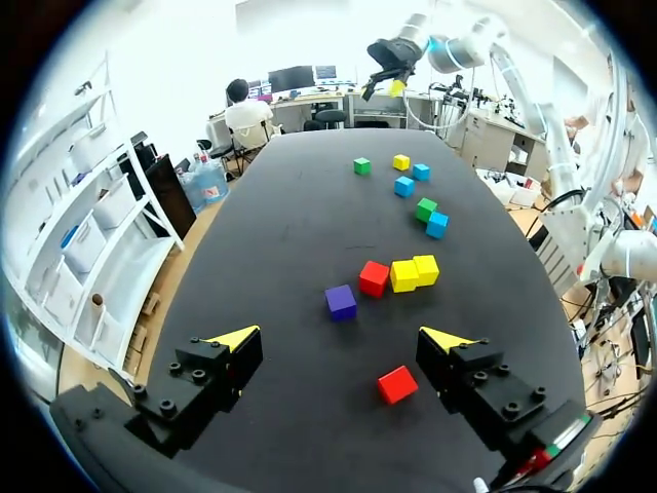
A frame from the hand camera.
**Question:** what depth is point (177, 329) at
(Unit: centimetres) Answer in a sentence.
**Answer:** In this image, the depth of point (177, 329) is roughly 24.6 cm.

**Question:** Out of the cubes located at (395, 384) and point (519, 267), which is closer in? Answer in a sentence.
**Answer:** Weighing the cubes located at (395, 384) against point (519, 267) for camera distance, the nearer is the cubes located at (395, 384).

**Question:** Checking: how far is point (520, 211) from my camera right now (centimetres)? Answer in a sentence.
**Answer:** Along the camera's viewing axis, point (520, 211) is 160.3 cm out.

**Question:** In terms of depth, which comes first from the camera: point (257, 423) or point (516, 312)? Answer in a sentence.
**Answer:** Measured from the camera, the closer of point (257, 423) and point (516, 312) is point (257, 423).

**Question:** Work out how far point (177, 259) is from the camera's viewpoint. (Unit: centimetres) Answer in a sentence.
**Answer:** In camera coordinates, point (177, 259) has a depth of 139.0 cm.

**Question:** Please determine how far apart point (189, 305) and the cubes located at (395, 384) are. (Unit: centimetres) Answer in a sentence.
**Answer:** Point (189, 305) and the cubes located at (395, 384) are 31.1 cm apart.

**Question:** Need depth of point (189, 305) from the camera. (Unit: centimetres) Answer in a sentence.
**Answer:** The scene depth at point (189, 305) is 27.6 cm.

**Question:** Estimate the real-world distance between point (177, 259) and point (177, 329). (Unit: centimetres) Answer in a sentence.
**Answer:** A string stretched from point (177, 259) to point (177, 329) would measure 155.7 cm.

